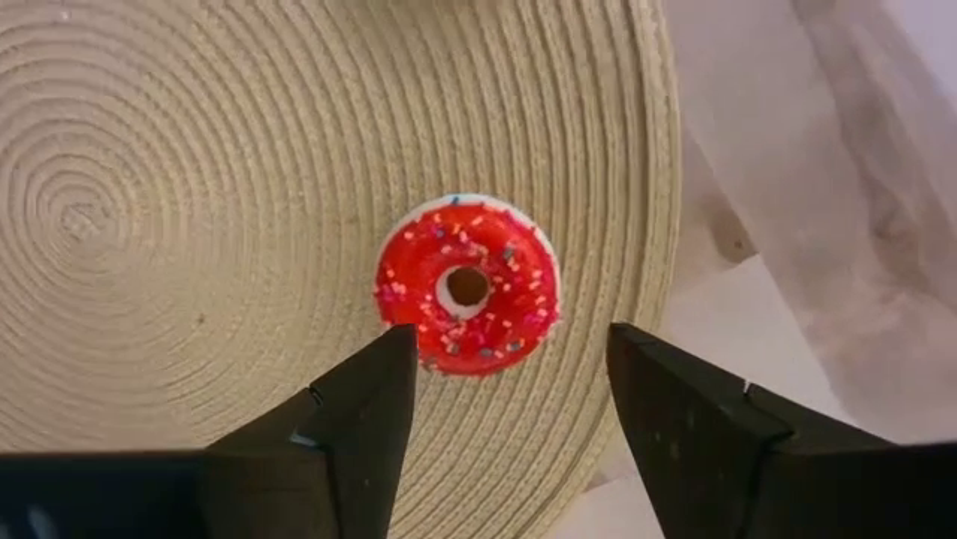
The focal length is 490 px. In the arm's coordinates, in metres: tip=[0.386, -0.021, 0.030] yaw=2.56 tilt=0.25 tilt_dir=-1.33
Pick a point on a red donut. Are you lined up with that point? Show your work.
Red donut: pixel (468, 288)
Spot straight below the gripper: (527, 331)
Gap right in the image ≈ -0.017 m
Gap up in the image ≈ 0.009 m
Image right, in the arm's axes = (cos(yaw), sin(yaw)) = (cos(2.56), sin(2.56)) = (-0.836, 0.549)
Image up, in the arm's axes = (-sin(yaw), cos(yaw)) = (-0.549, -0.836)
Move = gap right × image right + gap up × image up = -0.017 × (-0.836, 0.549) + 0.009 × (-0.549, -0.836) = (0.009, -0.017) m
New position = tip + move = (0.386, -0.021) + (0.009, -0.017) = (0.395, -0.038) m
Length of the move = √(0.009² + (-0.017)²) = 0.019 m
Lined up (within 0.02 m)? 0.019 < 0.02, so yes
